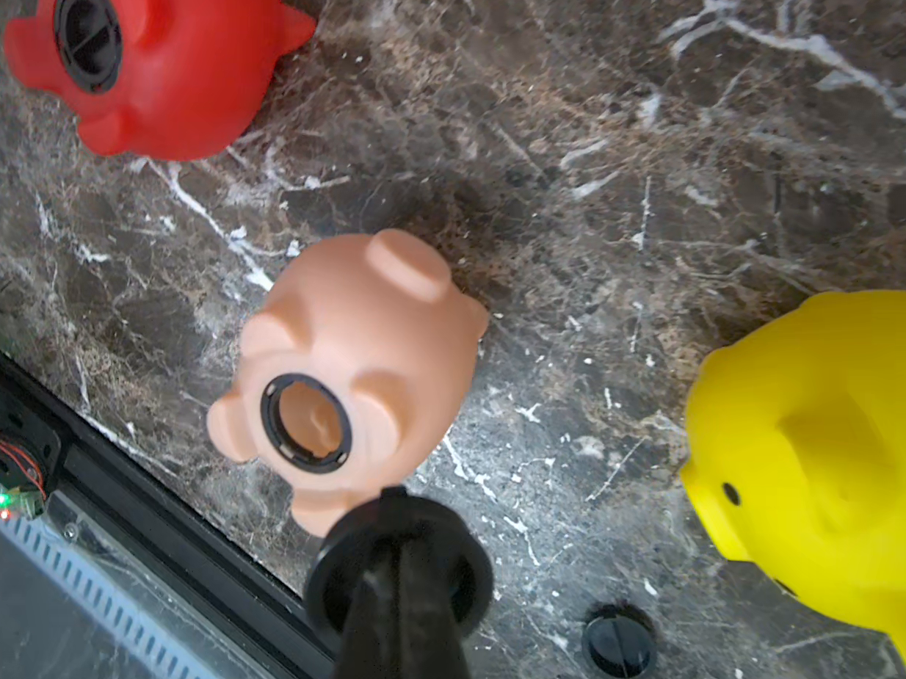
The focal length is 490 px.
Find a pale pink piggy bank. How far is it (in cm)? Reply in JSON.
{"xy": [360, 342], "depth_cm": 18.7}
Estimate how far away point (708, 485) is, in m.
0.19
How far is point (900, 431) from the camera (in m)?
0.14
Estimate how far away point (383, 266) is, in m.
0.20
